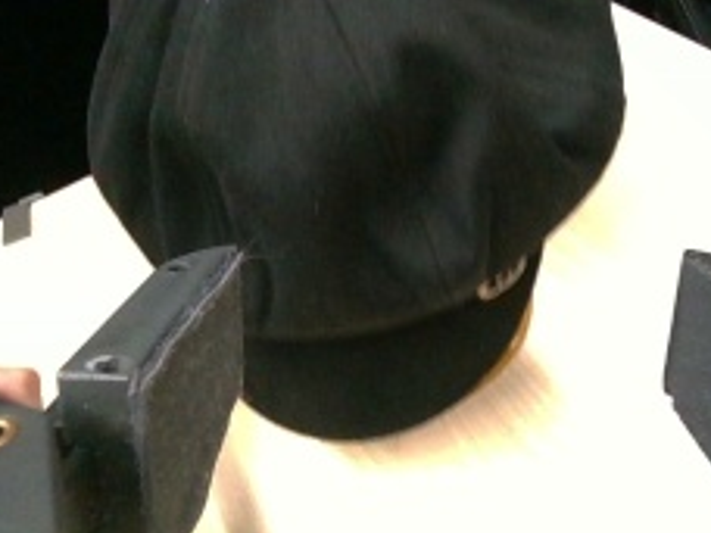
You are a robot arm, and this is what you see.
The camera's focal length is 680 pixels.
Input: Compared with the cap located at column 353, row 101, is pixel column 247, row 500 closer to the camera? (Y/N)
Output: N
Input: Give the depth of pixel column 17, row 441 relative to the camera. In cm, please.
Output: Pixel column 17, row 441 sits about 6.5cm away.
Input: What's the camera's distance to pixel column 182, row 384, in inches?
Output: 3.0in.
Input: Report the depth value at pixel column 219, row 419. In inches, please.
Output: About 3.6in from the camera.
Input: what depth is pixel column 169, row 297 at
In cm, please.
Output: Its depth is about 8.4cm.
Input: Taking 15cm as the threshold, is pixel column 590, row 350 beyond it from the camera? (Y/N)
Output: Y
